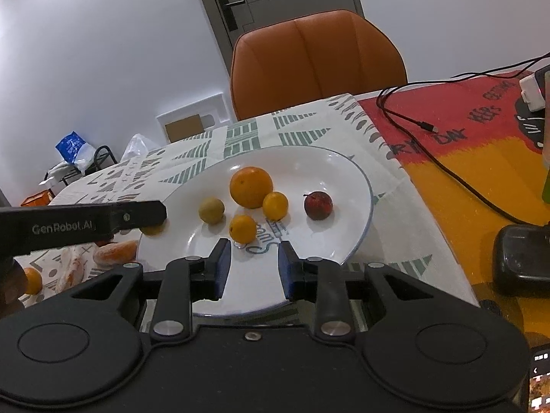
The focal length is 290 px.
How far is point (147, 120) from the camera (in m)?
1.780
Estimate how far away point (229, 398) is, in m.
0.038
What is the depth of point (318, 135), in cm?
38.2
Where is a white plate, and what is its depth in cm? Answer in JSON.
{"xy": [298, 171], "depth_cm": 28.7}
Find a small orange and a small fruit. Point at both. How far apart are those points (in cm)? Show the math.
Small orange: at (35, 283), depth ≈ 27.3 cm
Small fruit: at (275, 205), depth ≈ 25.5 cm
Gap across the image ≈ 32.4 cm
Depth gap = 27.3 - 25.5 = 1.8 cm
Straight-line distance = √(gap across the image² + depth gap²) = √(32.4² + 1.8²) = 32.4 cm
